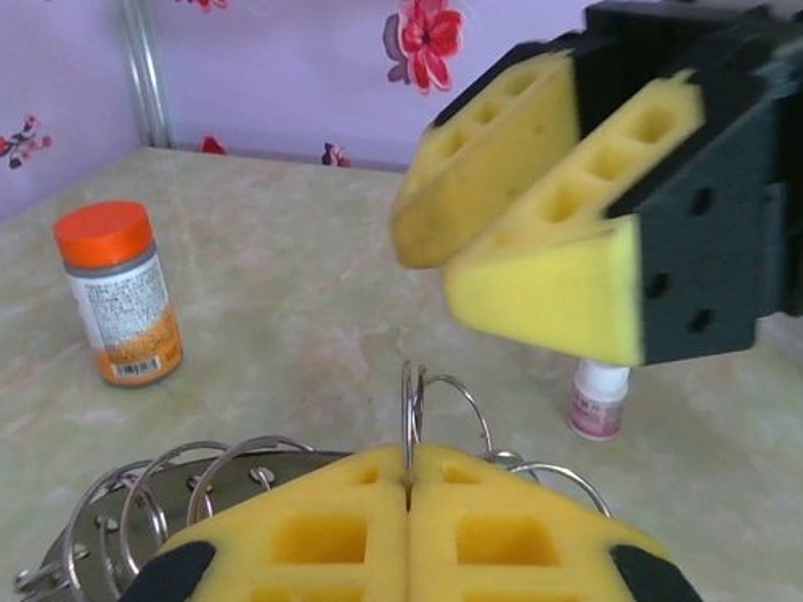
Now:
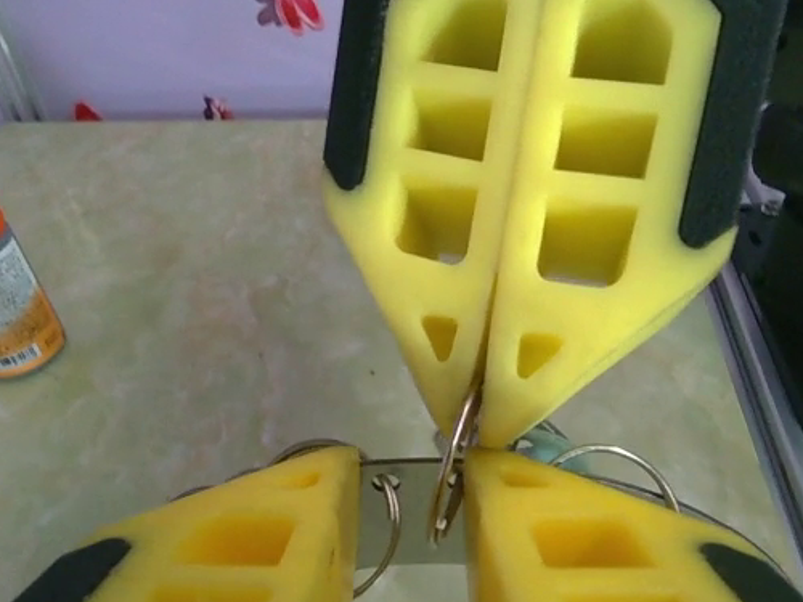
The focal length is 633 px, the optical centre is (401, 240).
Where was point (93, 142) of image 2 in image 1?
[220, 173]
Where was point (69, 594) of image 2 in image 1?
on the gripper
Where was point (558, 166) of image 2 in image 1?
moved
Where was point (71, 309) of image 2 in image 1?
[189, 327]
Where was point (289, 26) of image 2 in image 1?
[417, 85]
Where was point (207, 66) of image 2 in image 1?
[333, 115]
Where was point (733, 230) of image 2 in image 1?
moved
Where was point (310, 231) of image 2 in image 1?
[423, 284]
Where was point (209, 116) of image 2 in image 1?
[327, 162]
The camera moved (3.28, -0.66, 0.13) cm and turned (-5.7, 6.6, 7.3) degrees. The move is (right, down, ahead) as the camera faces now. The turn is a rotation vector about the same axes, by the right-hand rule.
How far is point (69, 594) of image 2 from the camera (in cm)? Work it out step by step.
In image 1: it moves with the camera, so can't triangulate
Depth by eye ≈ 5.6 cm
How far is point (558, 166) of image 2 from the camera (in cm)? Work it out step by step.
In image 1: it moved, so can't triangulate
Depth by eye ≈ 8.1 cm
